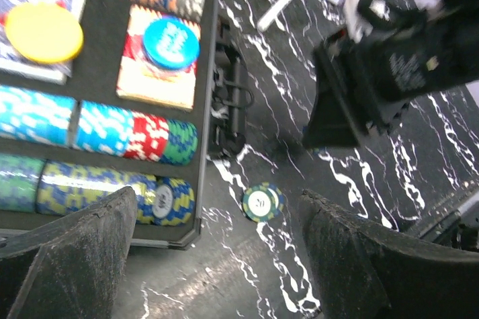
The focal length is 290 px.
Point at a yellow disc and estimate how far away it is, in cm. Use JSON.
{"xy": [43, 29], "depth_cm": 21.6}
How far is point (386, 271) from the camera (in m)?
0.07
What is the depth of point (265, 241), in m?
0.32
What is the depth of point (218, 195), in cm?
31.1
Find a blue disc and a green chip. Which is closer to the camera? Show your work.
Blue disc: pixel (172, 47), depth ≈ 25.1 cm
Green chip: pixel (258, 199), depth ≈ 32.0 cm
Comparison: 25.1 < 32.0
Answer: blue disc
